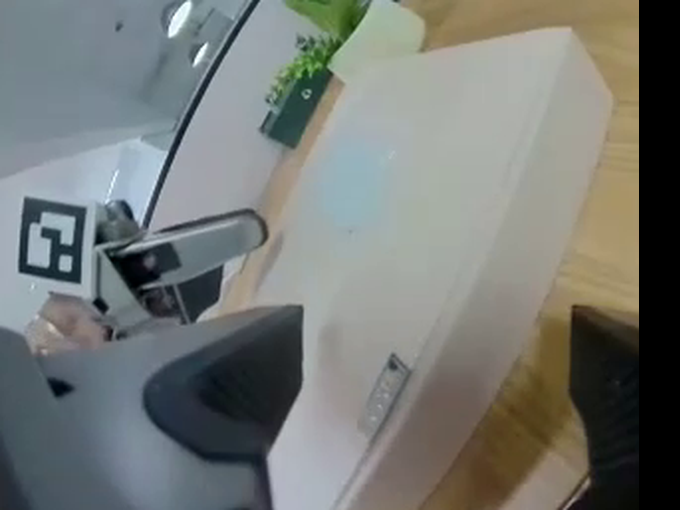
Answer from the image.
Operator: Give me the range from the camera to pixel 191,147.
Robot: About 0.707 m
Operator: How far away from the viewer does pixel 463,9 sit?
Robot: About 0.213 m
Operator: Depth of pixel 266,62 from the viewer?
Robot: About 0.656 m
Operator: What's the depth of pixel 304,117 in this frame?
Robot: About 0.607 m
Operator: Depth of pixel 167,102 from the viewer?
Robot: About 5.062 m
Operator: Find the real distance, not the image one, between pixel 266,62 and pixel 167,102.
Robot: About 5.593 m
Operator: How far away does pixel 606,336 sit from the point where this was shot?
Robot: About 0.052 m
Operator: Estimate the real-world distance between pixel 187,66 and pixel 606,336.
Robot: About 6.348 m
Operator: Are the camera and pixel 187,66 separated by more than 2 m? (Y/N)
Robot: Y
